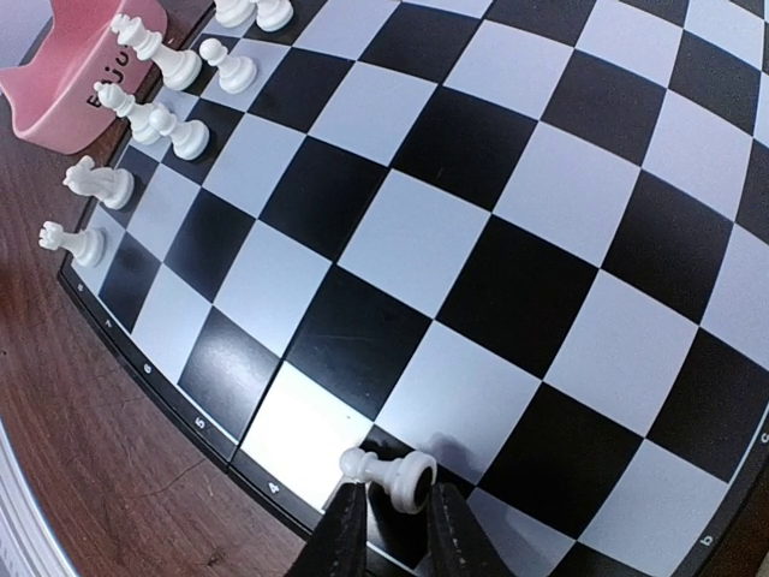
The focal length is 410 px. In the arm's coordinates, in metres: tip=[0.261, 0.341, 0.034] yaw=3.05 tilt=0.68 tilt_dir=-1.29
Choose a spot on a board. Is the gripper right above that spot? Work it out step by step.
Board: pixel (469, 237)
Going straight down, the gripper lands at: (397, 503)
Offset right in the picture ~ 0.020 m
Offset up in the picture ~ 0.067 m
Picture right, in the arm's axes = (cos(yaw), sin(yaw)) = (cos(3.05), sin(3.05)) = (-0.996, 0.091)
Picture up, in the arm's axes = (-sin(yaw), cos(yaw)) = (-0.091, -0.996)
Move = offset right * picture right + offset up * picture up = 0.020 * (-0.996, 0.091) + 0.067 * (-0.091, -0.996) = (-0.026, -0.065) m
New position = tip + move = (0.261, 0.341) + (-0.026, -0.065) = (0.235, 0.276) m
Length of the move = sqrt((-0.026)**2 + (-0.065)**2) = 0.070 m
Lined up (within 0.02 m)? 0.070 >= 0.02, so no
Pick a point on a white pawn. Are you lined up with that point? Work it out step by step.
White pawn: pixel (236, 69)
Going straight down, the gripper lands at: (397, 503)
Offset right in the picture ~ -0.056 m
Offset up in the picture ~ 0.141 m
Picture right, in the arm's axes = (cos(yaw), sin(yaw)) = (cos(3.05), sin(3.05)) = (-0.996, 0.091)
Picture up, in the arm's axes = (-sin(yaw), cos(yaw)) = (-0.091, -0.996)
Move = offset right * picture right + offset up * picture up = -0.056 * (-0.996, 0.091) + 0.141 * (-0.091, -0.996) = (0.043, -0.146) m
New position = tip + move = (0.261, 0.341) + (0.043, -0.146) = (0.304, 0.195) m
Length of the move = sqrt(0.043**2 + (-0.146)**2) = 0.152 m
Lined up (within 0.02 m)? 0.152 >= 0.02, so no
